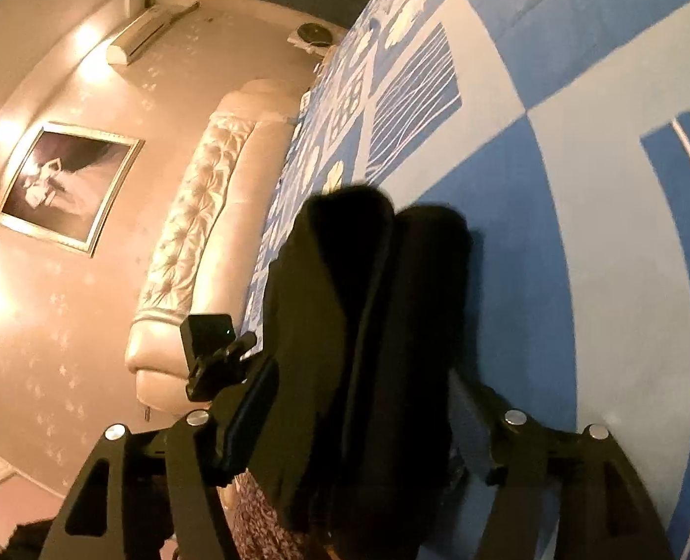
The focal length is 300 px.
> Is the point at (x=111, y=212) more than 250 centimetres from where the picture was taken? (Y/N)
N
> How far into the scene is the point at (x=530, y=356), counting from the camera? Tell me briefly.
The point at (x=530, y=356) sits 8.7 centimetres from the camera.
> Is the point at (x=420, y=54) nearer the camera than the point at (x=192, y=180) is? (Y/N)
Y
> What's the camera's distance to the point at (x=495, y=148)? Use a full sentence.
The point at (x=495, y=148) lies at roughly 12.5 centimetres from the camera.
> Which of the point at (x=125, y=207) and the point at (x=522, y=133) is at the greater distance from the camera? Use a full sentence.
In terms of distance to the camera, between the point at (x=125, y=207) and the point at (x=522, y=133) the larger belongs to the point at (x=125, y=207).
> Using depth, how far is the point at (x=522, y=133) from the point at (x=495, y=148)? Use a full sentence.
Measured point to point, the point at (x=522, y=133) and the point at (x=495, y=148) are 1.8 centimetres apart.
